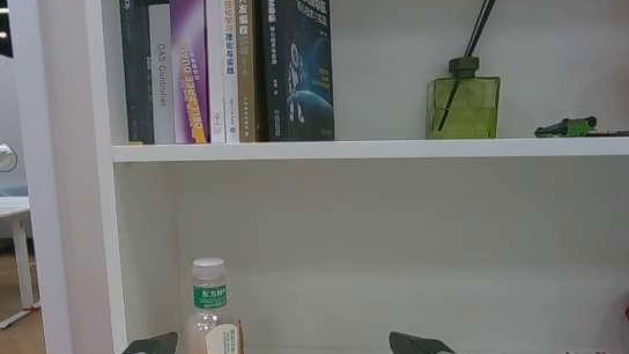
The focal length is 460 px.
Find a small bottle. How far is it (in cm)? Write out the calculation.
Pixel: (463, 100)
Edges: (428, 97), (498, 97)
Size in pixels = 498 - 428 = 70 px
True size ≈ 9.6 cm
Depth = focal length × true size / size in pixels = 460 × 9.6 / 70 = 63.1 cm
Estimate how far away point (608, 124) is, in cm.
64.7
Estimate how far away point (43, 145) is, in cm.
76.2
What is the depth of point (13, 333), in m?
2.818
